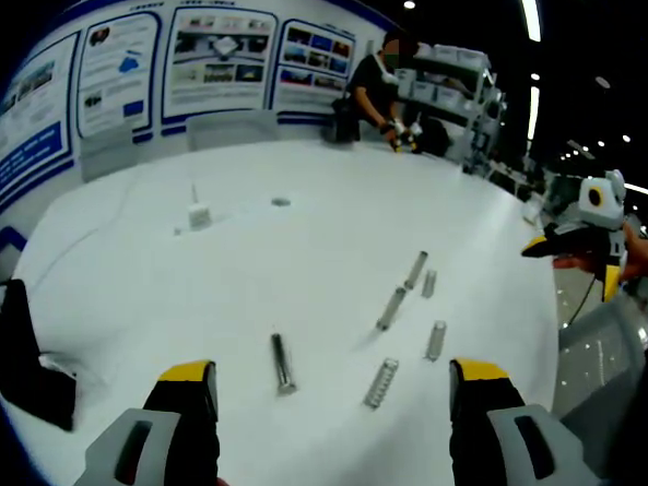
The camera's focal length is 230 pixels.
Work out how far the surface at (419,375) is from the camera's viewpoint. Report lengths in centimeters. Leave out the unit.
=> 19.6
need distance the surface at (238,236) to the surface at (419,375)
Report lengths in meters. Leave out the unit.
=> 0.311
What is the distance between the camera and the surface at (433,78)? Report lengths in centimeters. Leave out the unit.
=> 274.8
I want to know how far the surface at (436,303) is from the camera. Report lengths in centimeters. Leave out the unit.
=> 28.6
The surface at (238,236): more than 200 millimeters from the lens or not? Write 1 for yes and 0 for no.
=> 1
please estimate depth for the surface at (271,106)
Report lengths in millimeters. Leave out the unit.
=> 1911
